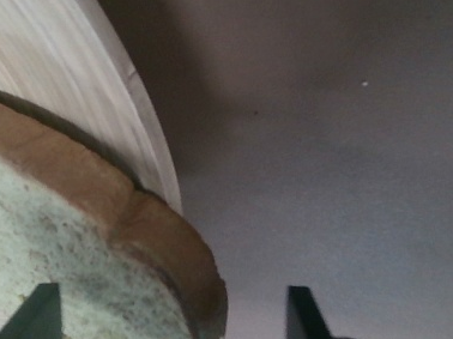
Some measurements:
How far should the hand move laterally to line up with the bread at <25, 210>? 4.6cm to the left or so.
